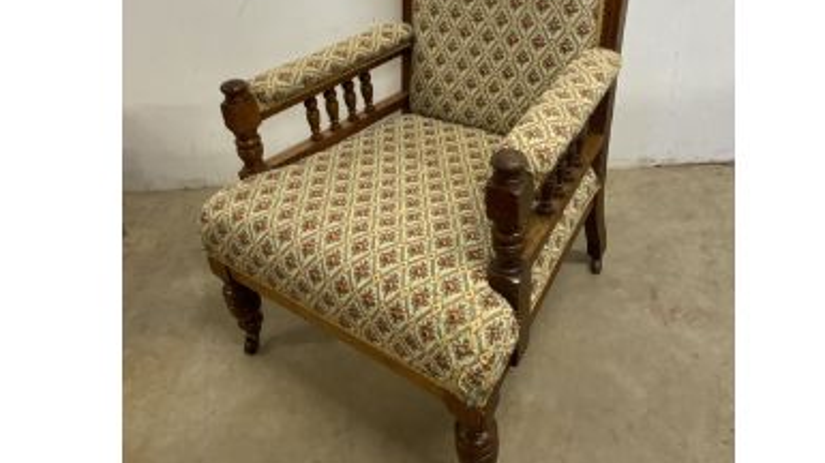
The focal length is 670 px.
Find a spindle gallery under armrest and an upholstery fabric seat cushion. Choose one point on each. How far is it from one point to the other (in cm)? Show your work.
Spindle gallery under armrest: at (309, 99), depth: about 134.7 cm
Upholstery fabric seat cushion: at (382, 247), depth: about 107.2 cm
Offset in the image plane: about 30.1 cm
Depth offset = 134.7 - 107.2 = 27.5 cm
Distance = sqrt(offset in the image plane^2 + depth offset^2) = sqrt(30.1^2 + 27.5^2) = 40.8 cm
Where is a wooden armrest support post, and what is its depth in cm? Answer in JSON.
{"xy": [511, 234], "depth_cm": 95.3}
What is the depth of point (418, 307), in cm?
99.5
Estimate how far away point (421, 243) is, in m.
1.075
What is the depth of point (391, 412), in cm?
136.4
